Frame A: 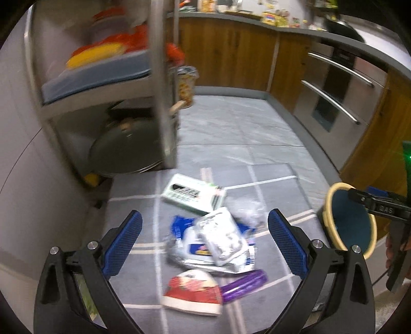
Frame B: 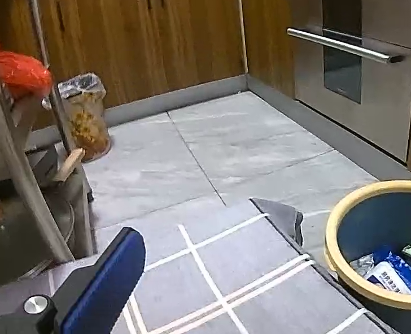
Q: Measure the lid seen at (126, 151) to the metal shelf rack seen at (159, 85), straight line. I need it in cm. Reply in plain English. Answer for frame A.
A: Looks like 28 cm.
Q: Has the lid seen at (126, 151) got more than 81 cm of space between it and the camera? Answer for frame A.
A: no
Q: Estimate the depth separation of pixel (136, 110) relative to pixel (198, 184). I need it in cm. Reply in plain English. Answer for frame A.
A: Something like 27 cm.
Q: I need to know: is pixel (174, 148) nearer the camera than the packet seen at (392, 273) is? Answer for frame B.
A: no
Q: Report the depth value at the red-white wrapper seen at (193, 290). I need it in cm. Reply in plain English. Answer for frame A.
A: Close to 19 cm.
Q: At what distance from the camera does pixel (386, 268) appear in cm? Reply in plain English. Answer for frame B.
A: Looks like 54 cm.
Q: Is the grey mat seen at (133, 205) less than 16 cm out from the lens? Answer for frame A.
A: no
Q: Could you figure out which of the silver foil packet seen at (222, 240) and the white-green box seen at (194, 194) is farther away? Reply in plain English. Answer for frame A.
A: The white-green box, by depth.
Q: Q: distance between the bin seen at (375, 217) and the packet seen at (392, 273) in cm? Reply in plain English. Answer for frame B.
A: About 11 cm, straight-line.
